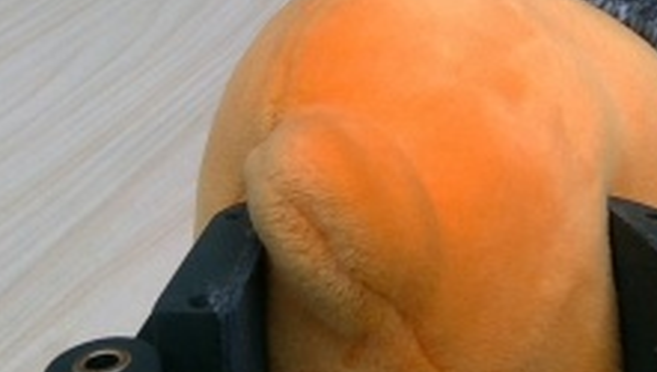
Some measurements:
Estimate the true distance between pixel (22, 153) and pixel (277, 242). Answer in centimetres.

Roughly 22.0 centimeters in a straight line.

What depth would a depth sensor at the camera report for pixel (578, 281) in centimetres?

Roughly 7.8 centimeters.

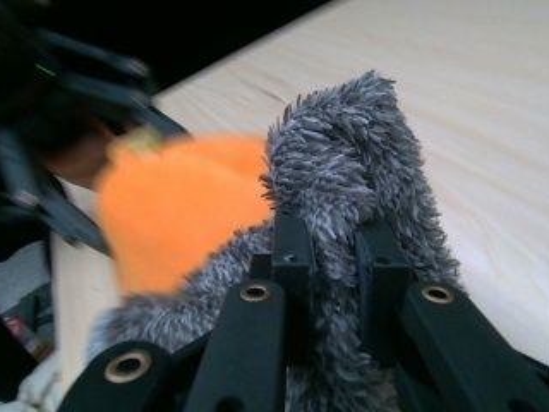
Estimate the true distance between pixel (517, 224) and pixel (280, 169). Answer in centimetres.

Roughly 17.5 centimeters in a straight line.

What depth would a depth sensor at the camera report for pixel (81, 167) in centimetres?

Roughly 23.4 centimeters.

